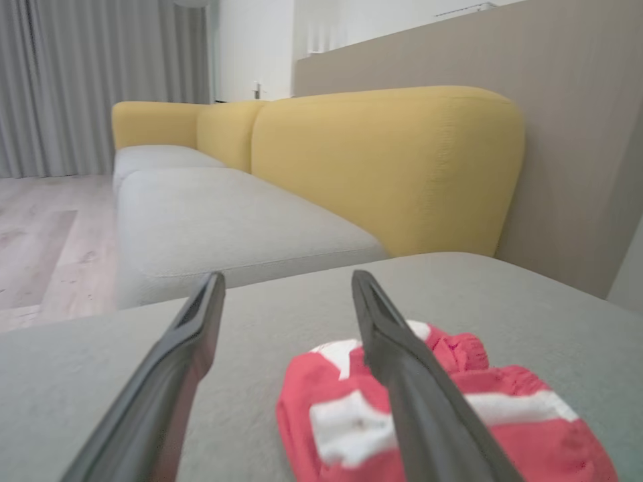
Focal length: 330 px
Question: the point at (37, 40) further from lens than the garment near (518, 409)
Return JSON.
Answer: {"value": true}

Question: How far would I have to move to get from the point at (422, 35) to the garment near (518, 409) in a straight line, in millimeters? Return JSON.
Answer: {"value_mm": 1199}

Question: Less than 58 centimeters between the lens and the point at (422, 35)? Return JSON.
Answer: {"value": false}

